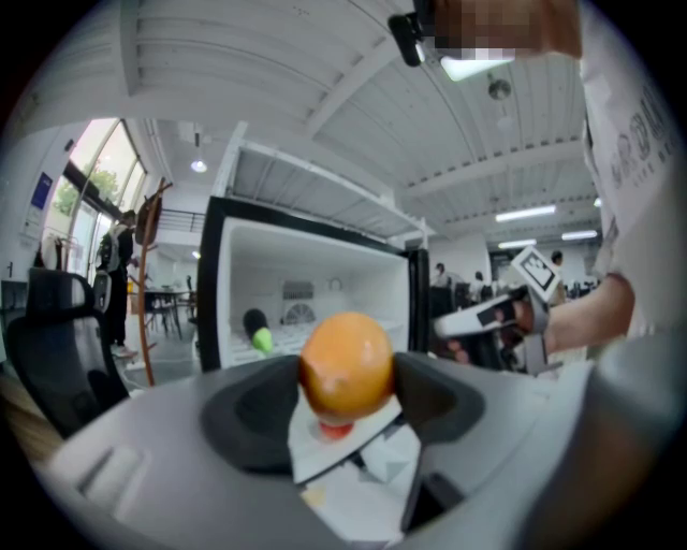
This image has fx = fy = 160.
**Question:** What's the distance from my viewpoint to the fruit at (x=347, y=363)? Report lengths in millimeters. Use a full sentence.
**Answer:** Relative to the camera, the fruit at (x=347, y=363) sits at a depth of 81 mm.

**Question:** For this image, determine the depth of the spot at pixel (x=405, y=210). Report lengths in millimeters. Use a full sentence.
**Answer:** The spot at pixel (x=405, y=210) appears at a camera distance of 2955 mm.

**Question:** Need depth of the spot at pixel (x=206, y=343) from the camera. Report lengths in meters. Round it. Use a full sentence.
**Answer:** The depth of the spot at pixel (x=206, y=343) is 0.13 m.

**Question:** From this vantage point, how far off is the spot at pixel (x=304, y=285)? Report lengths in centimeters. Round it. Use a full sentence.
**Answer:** The camera is separated from the spot at pixel (x=304, y=285) by 43 cm.

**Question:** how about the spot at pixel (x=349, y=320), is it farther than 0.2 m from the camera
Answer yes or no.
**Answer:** No

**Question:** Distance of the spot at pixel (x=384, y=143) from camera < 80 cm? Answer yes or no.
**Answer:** No

